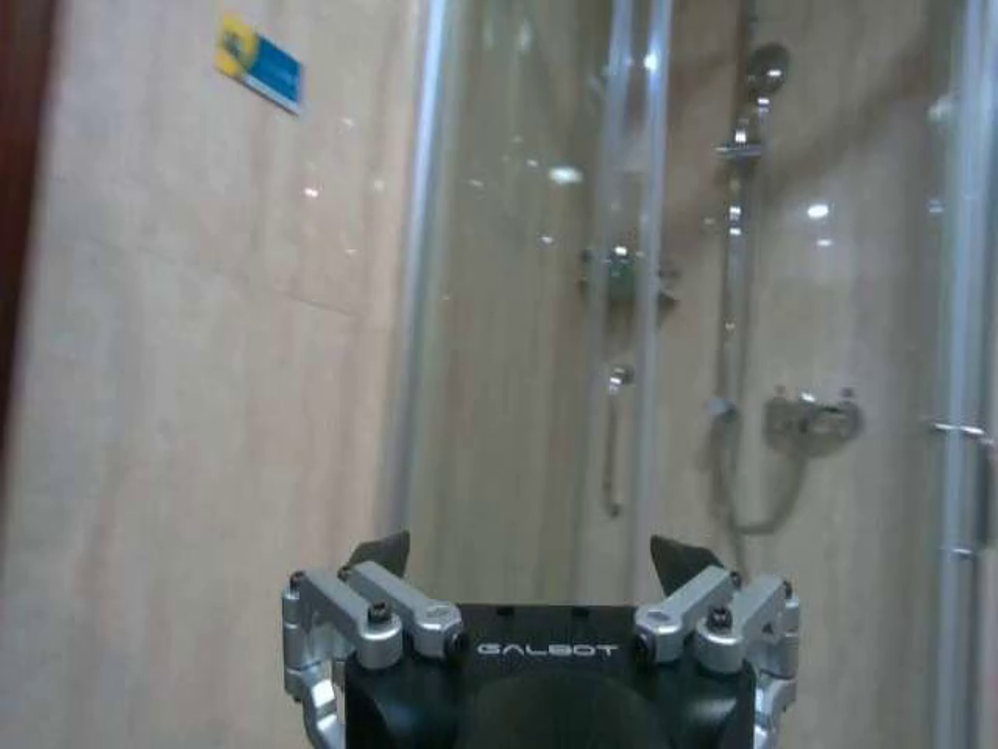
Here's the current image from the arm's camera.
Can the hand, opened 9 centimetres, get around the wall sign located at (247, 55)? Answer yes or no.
yes

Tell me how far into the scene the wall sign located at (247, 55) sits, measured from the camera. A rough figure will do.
The camera is 28 inches from the wall sign located at (247, 55).

